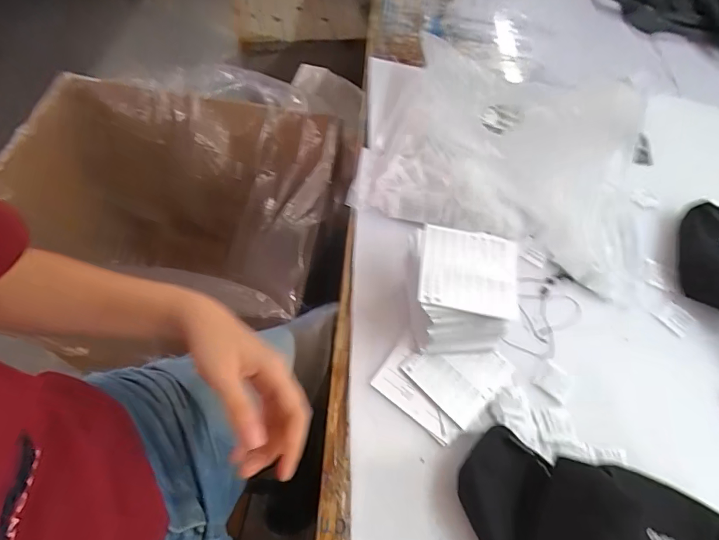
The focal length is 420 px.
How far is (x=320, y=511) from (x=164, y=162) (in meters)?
0.869

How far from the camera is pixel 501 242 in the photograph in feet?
1.569

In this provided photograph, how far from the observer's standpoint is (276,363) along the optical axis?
1.091 feet

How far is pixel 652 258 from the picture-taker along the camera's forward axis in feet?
1.992

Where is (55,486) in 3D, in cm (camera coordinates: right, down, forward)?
(-20.5, 14.6, 28.5)

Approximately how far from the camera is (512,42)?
0.935m

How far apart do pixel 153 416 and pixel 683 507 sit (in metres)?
0.518

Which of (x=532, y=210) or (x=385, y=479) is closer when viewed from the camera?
(x=385, y=479)

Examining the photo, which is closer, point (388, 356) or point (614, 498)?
point (614, 498)

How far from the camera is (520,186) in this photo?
0.557 metres

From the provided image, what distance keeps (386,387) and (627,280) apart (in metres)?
0.356

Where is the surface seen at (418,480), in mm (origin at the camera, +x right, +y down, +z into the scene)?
(58, 207, 415)

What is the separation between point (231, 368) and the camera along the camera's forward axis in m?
0.324

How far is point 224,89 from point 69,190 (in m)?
0.466

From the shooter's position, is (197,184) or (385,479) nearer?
(385,479)

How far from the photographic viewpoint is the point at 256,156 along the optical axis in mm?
947

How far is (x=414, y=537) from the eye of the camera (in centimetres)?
39.2

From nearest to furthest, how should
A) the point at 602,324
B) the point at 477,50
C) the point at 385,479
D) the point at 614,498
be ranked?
1. the point at 614,498
2. the point at 385,479
3. the point at 602,324
4. the point at 477,50

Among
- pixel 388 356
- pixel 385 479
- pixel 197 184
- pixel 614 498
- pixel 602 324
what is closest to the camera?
pixel 614 498

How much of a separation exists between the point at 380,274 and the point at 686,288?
1.328 feet

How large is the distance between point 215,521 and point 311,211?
51.3 centimetres

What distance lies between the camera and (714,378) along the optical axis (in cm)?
51.2

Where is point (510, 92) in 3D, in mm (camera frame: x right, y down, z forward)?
(235, -276, 658)
